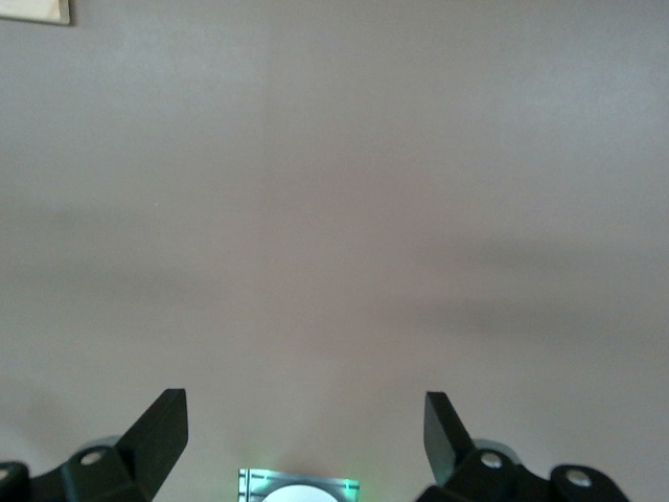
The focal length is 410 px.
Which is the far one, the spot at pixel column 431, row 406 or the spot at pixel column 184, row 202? The spot at pixel column 184, row 202
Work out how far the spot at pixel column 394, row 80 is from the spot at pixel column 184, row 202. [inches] 12.0 inches
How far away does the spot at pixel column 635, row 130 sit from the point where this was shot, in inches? 18.9 inches
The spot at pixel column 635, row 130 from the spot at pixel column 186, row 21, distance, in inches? 21.5 inches
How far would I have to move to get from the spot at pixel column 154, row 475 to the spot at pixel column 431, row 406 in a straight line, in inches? 3.6 inches
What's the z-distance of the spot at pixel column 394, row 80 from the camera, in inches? 18.8 inches
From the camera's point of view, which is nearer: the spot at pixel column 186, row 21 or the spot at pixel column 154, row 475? The spot at pixel column 154, row 475
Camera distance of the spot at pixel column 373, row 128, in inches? 19.4 inches
